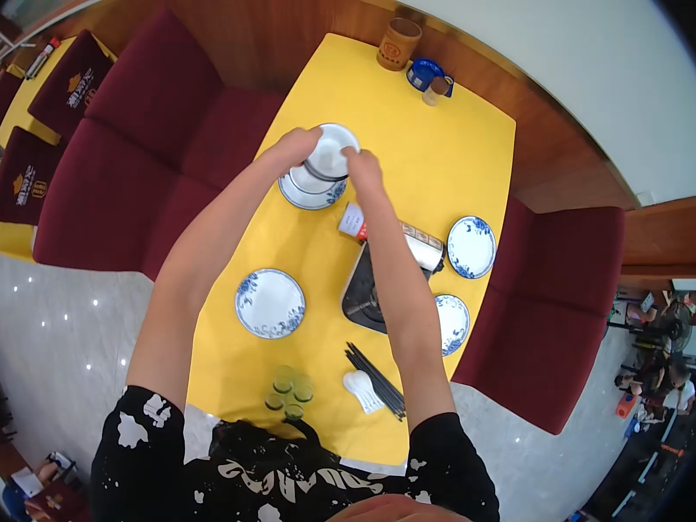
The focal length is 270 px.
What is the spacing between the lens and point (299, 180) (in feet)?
1.95

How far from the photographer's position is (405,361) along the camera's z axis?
34.2 cm

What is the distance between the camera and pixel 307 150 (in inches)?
14.82

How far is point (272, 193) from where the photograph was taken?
60.3 centimetres

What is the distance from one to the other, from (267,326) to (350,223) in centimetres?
29.8

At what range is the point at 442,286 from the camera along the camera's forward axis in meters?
0.65

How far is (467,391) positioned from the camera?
1485 millimetres

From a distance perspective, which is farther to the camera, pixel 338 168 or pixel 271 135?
pixel 271 135

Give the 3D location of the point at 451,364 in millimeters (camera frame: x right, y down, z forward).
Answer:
(282, 278, 654)

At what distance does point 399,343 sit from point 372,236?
0.539ft

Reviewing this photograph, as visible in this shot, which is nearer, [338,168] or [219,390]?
[338,168]

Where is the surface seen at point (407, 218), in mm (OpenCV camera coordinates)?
(146, -104, 641)

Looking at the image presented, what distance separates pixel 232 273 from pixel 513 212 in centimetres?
111.5

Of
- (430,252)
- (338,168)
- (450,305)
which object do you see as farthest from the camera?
(450,305)

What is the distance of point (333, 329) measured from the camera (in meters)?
0.62

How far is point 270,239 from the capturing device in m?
0.60

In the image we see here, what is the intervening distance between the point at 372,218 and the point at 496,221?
1.538 feet

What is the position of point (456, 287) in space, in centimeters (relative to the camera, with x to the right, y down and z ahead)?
(28.2, 6.8, 65.9)

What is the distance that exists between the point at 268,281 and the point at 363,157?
0.34m

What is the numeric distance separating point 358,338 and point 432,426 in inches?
14.51

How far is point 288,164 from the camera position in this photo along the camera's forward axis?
361 millimetres

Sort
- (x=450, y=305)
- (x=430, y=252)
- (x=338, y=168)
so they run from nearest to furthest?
(x=338, y=168) < (x=430, y=252) < (x=450, y=305)
